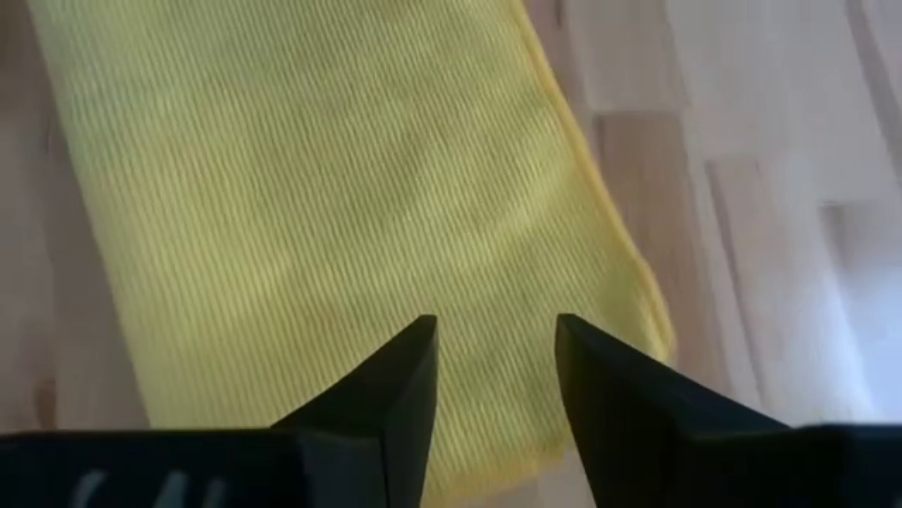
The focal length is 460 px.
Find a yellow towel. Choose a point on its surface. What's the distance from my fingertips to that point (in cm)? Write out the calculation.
Where the fingertips would meet: pixel (498, 333), depth ≈ 10.9 cm
Yellow towel: pixel (340, 181), depth ≈ 15.0 cm
Ahead = object depth − fingertip depth = 15.0 − 10.9 = 4.1 cm
Right of the fingertips ≈ -4.8 cm
Down from the fingertips ≈ -4.3 cm
Distance = √(ahead² + right² + down²) = √(4.1² + (-4.8)² + (-4.3)²) = 7.6 cm
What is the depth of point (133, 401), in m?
0.129
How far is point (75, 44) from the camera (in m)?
0.143
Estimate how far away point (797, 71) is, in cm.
18.9
